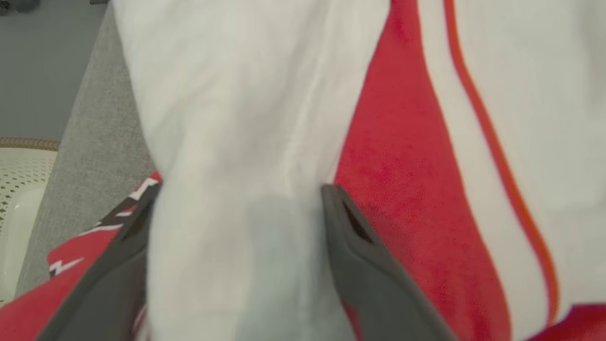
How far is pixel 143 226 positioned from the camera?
8.2cm

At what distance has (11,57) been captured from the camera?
598 millimetres

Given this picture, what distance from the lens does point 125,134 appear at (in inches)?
6.43

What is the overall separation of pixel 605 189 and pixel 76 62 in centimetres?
72.3

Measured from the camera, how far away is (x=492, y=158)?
0.118m

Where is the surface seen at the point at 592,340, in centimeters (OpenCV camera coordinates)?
(7.7, 4.6, 10.9)

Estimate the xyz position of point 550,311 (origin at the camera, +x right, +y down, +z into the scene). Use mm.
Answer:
(63, 36, 104)

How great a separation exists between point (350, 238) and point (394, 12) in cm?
9.2

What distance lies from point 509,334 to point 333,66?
3.53 inches

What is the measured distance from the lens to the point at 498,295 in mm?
102

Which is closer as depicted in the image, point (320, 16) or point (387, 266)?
point (387, 266)

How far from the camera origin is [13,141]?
15.94 inches

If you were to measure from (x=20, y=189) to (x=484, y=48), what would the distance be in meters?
0.638

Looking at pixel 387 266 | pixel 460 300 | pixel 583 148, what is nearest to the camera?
pixel 387 266

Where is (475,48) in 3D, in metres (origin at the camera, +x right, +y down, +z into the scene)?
(0.058, -0.042, 0.137)

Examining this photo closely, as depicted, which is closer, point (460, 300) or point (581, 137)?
point (460, 300)

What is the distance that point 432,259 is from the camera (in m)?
0.101

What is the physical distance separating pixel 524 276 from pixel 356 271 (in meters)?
0.051

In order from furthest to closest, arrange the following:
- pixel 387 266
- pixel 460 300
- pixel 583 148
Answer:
pixel 583 148, pixel 460 300, pixel 387 266

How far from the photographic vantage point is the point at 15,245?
0.511 meters

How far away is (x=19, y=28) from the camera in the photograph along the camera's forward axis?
0.599 meters

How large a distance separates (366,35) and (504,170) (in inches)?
2.37
